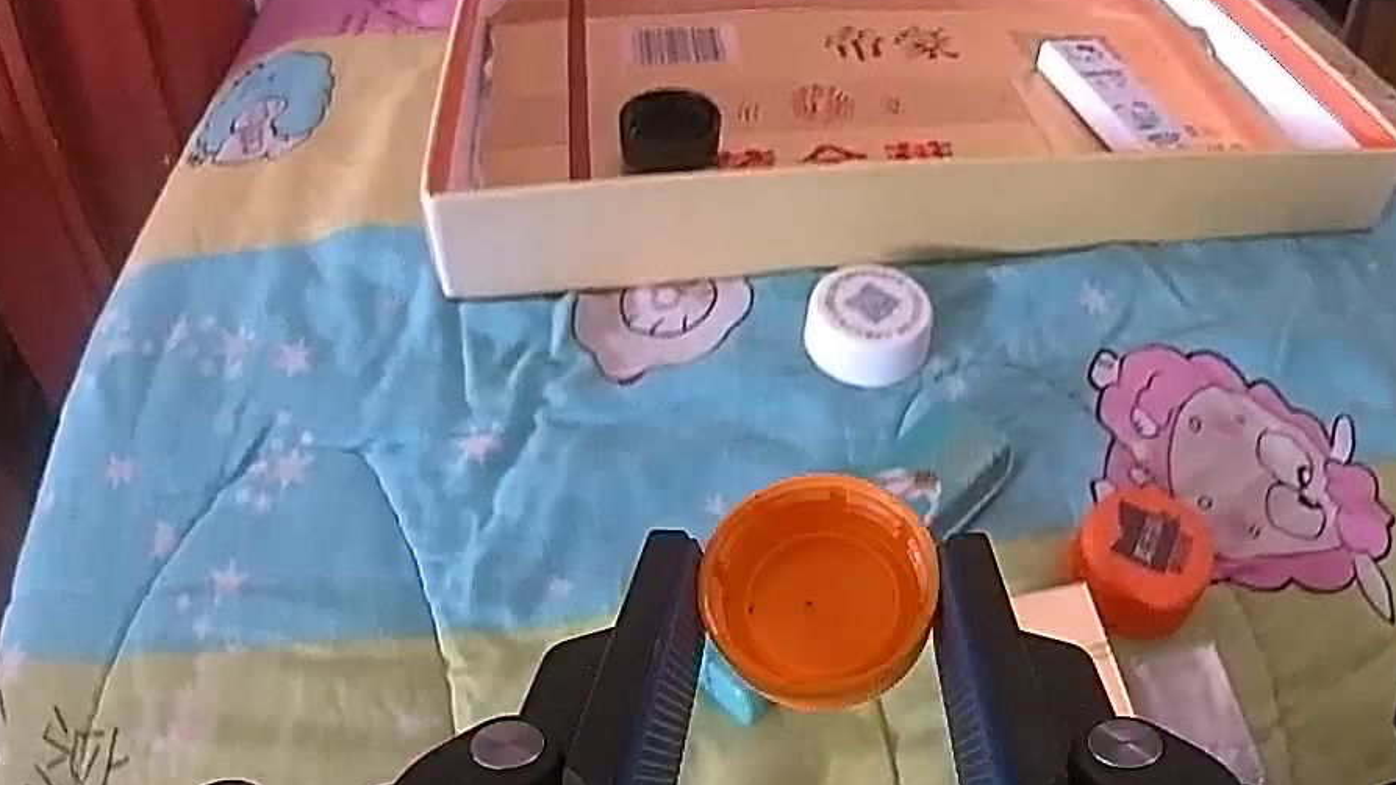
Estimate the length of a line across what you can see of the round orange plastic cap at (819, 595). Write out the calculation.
Physical span ≈ 3.1 cm
Opposite edges: (819, 474), (819, 709)
Span in pixels = 709 − 474 = 235 px
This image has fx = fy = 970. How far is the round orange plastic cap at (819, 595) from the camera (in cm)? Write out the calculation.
Depth = focal length × physical span ÷ span in pixels = 970 × 3.1 ÷ 235 = 12.8 cm
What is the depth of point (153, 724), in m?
0.142
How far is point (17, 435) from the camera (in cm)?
38.7
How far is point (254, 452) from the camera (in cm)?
19.3
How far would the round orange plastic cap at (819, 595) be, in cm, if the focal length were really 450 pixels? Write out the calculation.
Depth = focal length × physical span ÷ span in pixels = 450 × 3.1 ÷ 235 = 5.9 cm
